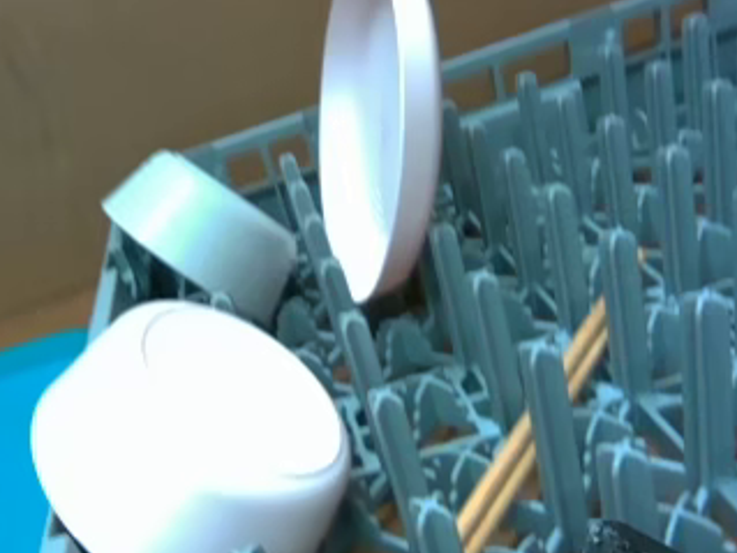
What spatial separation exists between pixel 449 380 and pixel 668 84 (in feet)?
0.872

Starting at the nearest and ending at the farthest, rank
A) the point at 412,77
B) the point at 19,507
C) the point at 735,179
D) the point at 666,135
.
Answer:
1. the point at 412,77
2. the point at 19,507
3. the point at 735,179
4. the point at 666,135

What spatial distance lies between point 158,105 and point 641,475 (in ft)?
1.449

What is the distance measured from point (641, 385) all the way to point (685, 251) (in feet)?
0.275

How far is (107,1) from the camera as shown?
520mm

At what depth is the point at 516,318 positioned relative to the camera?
39.5cm

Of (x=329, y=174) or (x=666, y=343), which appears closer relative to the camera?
(x=666, y=343)

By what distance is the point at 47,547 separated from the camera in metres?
0.209

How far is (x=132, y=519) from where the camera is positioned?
219mm

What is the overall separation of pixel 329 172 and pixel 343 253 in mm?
65

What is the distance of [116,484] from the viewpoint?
0.721 ft

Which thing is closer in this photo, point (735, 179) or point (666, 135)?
point (735, 179)

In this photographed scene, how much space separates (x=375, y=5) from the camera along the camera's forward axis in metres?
0.419

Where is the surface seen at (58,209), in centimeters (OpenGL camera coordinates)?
(-25.5, 5.6, -58.5)

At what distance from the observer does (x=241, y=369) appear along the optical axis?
27.3 cm

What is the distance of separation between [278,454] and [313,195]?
1.010 ft

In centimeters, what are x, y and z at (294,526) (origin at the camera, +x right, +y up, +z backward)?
(-2.4, -8.0, -24.0)

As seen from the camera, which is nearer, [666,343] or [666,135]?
[666,343]

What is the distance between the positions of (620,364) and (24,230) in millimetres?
468

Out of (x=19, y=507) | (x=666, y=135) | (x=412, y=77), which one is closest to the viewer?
(x=412, y=77)

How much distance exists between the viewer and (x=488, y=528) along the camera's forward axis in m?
0.278

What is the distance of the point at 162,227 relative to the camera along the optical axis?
37.6 centimetres

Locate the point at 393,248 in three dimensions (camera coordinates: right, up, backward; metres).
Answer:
(0.010, 0.012, -0.345)
